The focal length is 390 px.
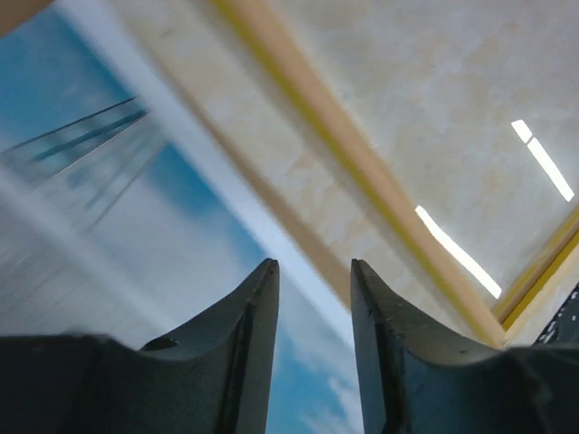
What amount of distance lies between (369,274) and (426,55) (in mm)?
177

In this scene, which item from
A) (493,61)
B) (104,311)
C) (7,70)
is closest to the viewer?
(7,70)

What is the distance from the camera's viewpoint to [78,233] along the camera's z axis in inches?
7.52

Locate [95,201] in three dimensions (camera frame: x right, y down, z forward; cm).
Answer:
(-9.1, -0.7, 19.0)

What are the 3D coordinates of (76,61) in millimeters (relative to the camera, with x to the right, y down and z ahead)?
(-92, -67, 174)

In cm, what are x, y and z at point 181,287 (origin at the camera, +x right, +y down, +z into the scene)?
(-5.8, 3.8, 21.5)

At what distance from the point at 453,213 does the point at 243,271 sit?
158mm

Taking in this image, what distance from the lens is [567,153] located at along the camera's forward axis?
1.017ft

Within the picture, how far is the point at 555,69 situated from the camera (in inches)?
11.11

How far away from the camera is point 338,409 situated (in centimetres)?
28.0

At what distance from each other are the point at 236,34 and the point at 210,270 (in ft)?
0.41

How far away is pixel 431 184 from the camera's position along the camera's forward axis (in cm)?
26.5

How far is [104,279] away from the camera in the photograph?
0.20 metres

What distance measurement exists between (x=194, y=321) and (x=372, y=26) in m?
0.20

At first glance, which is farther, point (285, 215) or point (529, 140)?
point (529, 140)

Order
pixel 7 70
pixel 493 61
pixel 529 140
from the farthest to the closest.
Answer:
pixel 529 140
pixel 493 61
pixel 7 70

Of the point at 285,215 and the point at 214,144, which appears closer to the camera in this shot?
the point at 214,144

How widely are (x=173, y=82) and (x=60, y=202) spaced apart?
0.249ft

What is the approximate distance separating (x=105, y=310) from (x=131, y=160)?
7.7 centimetres

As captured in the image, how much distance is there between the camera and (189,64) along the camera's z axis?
19.1 centimetres

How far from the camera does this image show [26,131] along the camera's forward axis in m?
0.17

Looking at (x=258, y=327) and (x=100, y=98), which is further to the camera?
(x=100, y=98)

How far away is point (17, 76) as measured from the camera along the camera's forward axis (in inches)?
6.61
